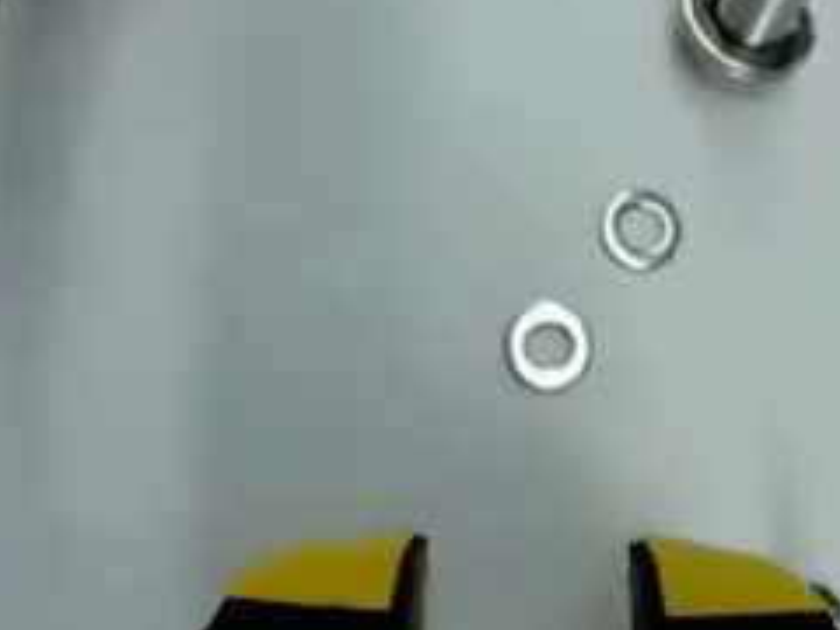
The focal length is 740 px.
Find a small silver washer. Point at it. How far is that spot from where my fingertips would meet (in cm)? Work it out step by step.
Where the fingertips would meet: at (515, 559), depth: about 12.5 cm
Small silver washer: at (544, 323), depth: about 16.8 cm
Forward = object depth - fingertip depth = 16.8 - 12.5 = 4.3 cm
Right of the fingertips: about 0.8 cm
Down from the fingertips: about -3.8 cm
Total distance = sqrt(forward^2 + right^2 + down^2) = sqrt(4.3^2 + 0.8^2 + (-3.8)^2) = 5.8 cm
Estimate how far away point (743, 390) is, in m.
0.163
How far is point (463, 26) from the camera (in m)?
0.192
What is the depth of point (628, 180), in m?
0.179
